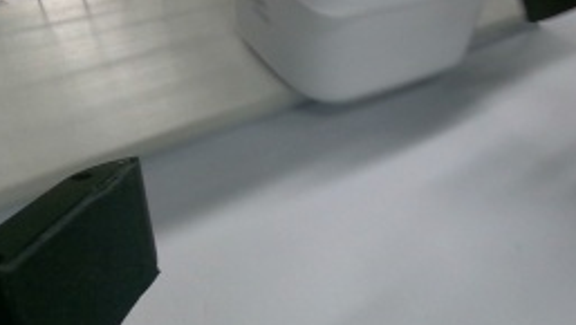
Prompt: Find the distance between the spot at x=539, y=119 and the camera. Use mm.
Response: 278

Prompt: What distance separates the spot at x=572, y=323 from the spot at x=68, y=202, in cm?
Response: 19.0

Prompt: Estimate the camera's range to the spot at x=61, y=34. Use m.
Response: 0.288

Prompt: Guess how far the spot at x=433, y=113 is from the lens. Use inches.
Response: 10.9

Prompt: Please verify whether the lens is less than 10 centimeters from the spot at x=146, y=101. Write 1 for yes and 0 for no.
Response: 0

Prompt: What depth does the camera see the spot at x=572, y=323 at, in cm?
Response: 18.1

